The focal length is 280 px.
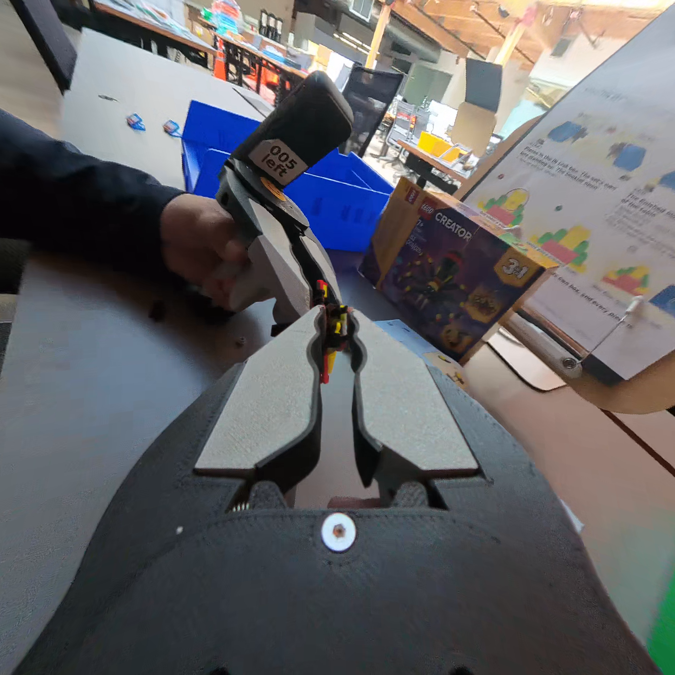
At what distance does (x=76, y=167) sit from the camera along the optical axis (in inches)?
9.06

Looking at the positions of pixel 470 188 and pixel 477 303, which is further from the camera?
pixel 470 188

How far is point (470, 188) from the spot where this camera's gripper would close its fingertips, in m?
0.371

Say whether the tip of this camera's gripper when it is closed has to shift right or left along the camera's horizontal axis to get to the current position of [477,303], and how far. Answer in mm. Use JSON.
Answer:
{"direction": "right", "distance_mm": 152}

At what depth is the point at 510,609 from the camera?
4.1 centimetres

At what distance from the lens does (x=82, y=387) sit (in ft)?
0.612

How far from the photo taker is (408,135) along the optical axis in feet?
14.542

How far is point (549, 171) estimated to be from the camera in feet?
1.147

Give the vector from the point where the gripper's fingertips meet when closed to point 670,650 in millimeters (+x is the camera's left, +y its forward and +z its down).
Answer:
(-214, 29, 215)

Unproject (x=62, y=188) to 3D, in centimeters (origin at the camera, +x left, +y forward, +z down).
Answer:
(22.0, 22.7, -11.9)

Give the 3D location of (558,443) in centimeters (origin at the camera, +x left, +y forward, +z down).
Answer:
(-24.1, 30.9, 11.6)

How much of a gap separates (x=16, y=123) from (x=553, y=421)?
590 millimetres

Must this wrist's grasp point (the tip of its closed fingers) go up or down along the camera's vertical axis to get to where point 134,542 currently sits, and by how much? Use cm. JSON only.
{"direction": "down", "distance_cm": 5.1}

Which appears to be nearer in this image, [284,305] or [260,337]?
[284,305]

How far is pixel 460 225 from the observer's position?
0.995 ft

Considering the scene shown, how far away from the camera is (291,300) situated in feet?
0.524

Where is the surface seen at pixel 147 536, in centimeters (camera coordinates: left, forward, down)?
(3.5, 5.2, 3.7)

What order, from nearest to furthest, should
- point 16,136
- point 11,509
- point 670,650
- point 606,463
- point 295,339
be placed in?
point 295,339, point 11,509, point 670,650, point 16,136, point 606,463

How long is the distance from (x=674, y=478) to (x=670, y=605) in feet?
0.655

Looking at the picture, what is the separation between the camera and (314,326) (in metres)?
0.116

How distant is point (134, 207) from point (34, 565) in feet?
0.778

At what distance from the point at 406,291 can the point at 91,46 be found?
1.451 metres

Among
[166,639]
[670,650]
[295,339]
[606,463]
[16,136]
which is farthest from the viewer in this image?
[606,463]

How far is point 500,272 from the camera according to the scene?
0.284 m

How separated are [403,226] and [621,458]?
14.72 inches

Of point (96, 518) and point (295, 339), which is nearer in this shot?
point (295, 339)

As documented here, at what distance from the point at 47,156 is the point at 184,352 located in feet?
0.619
